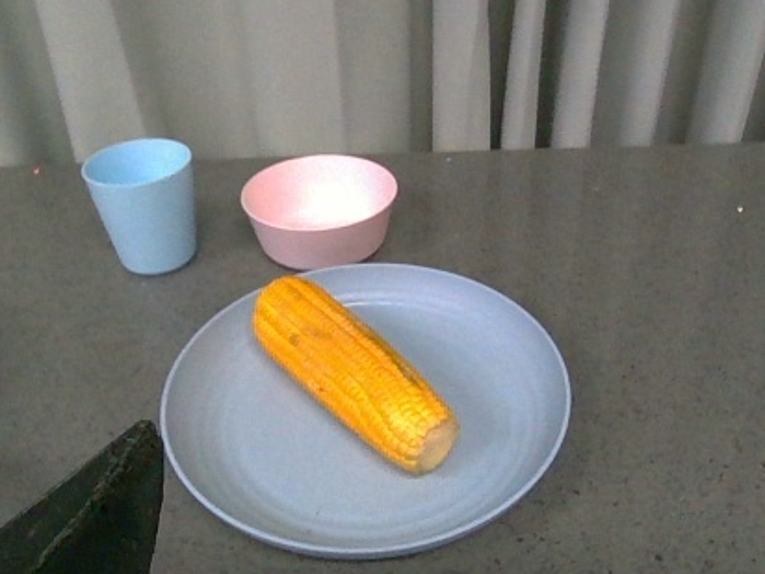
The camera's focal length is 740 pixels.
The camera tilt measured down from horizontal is 34°.
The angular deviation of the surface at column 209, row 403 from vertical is 59°.
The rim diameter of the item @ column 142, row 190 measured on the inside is 2.9 inches.
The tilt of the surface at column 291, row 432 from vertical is 88°.
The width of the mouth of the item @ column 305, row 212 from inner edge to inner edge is 4.5 inches.
